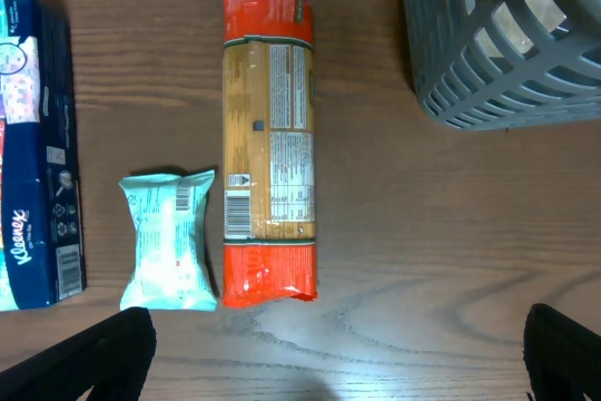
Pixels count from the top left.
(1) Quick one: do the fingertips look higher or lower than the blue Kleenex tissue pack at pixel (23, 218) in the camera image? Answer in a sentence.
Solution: In the camera image, the fingertips appear lower than the blue Kleenex tissue pack at pixel (23, 218).
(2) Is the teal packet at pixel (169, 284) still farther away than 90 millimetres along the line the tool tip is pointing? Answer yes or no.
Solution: yes
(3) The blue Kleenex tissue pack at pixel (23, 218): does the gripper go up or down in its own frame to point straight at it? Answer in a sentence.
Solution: In the gripper's frame, pointing straight at the blue Kleenex tissue pack at pixel (23, 218) requires the gripper to move down.
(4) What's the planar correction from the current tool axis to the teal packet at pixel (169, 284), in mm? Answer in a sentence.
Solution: The alignment correction needed for the teal packet at pixel (169, 284) in the tool frame is 136 millimetres to the left and 135 millimetres down.
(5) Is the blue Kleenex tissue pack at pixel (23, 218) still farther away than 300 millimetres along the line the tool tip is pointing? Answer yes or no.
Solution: no
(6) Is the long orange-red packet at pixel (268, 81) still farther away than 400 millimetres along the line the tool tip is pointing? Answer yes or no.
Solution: no
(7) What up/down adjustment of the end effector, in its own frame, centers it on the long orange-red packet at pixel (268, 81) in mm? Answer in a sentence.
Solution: Nudge it 26 millimetres up.
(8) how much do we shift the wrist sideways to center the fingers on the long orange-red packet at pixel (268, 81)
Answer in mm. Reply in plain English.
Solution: 49 millimetres to the left to line up with the long orange-red packet at pixel (268, 81).
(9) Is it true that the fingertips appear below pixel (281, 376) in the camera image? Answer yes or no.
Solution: No.
